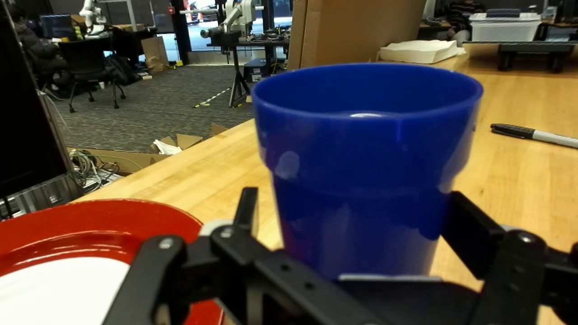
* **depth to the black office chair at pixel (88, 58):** 171.5 inches.
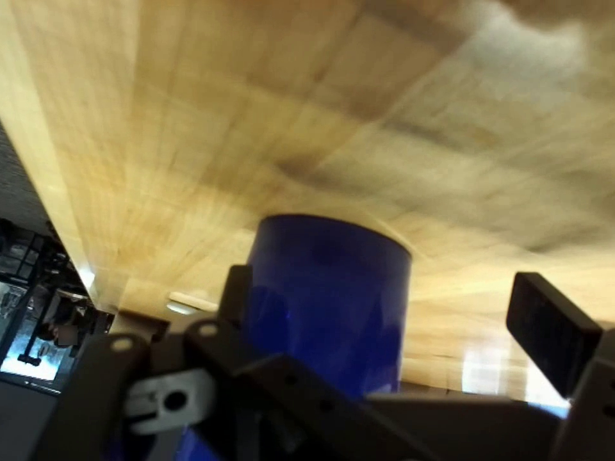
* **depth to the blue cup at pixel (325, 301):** 6.4 inches.
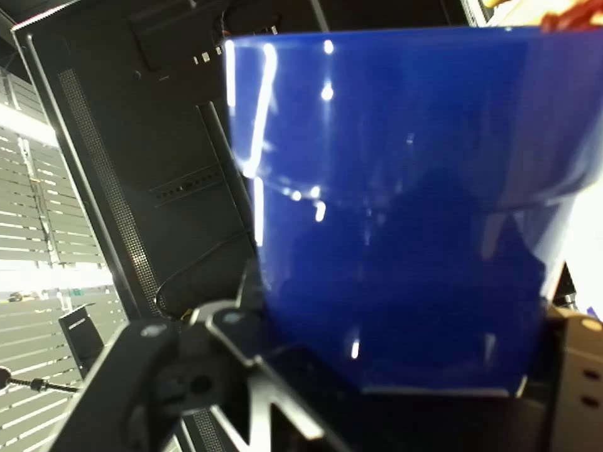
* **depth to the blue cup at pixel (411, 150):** 3.2 inches.
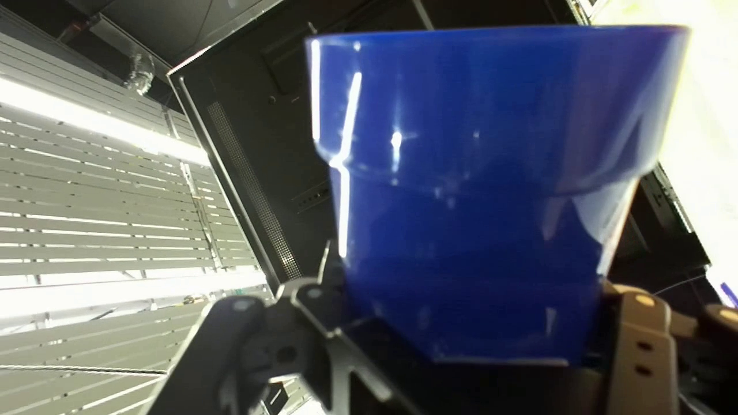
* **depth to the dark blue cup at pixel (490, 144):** 3.2 inches.
